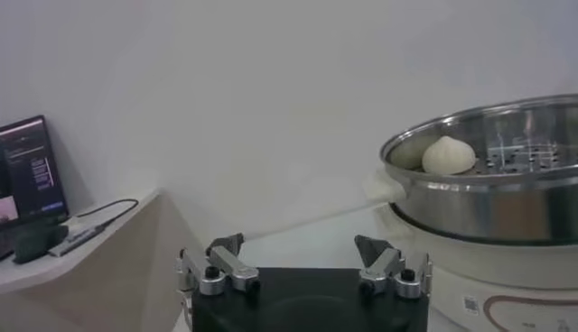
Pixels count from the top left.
Input: How far away does the surface at (22, 306) sit from the point where this was shot? I need it in meters. Leave out the unit.
Output: 0.878
Input: Can you estimate how far the surface at (22, 306) is from the surface at (170, 57)? I need it in meters. Leave out the unit.
Output: 0.872
Input: What is the true 3D distance from the surface at (140, 190) to the surface at (35, 50)? I need it in meters. Leave out the unit.
Output: 0.394
Input: Which is further off, the surface at (170, 57) or the surface at (147, 317)?
Output: surface at (147, 317)
Input: I want to know how far the surface at (140, 190) is from the camera. I need it in meters. Leave out the unit.
Output: 0.758
